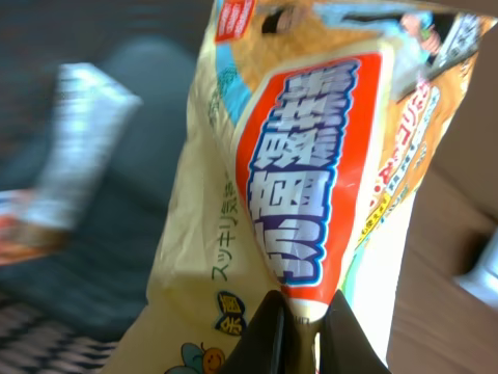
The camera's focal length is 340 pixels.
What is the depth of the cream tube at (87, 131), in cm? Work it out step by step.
Real size ≈ 19.7 cm
Edges: (62, 230), (103, 74)
Size in pixels = √((103 - 62)² + (230 - 74)²) = 161 px
Distance = focal length · real size / size in pixels = 340 · 19.7 / 161 = 41.6 cm
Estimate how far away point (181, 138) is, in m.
0.455
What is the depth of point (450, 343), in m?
0.580
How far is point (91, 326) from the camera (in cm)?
36.7
